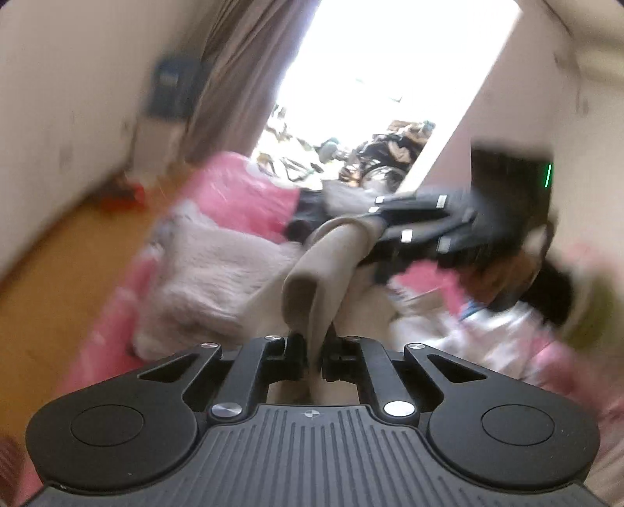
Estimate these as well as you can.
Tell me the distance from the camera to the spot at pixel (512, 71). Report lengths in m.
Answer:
Estimated at 1.43 m.
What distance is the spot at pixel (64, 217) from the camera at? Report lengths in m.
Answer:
0.94 m from the camera.
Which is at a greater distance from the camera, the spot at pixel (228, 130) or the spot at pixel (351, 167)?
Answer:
The spot at pixel (351, 167), by depth.
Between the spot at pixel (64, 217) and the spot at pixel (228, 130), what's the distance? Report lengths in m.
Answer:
Just about 1.08 m.
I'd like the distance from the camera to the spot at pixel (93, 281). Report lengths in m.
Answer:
Depth: 0.88 m.
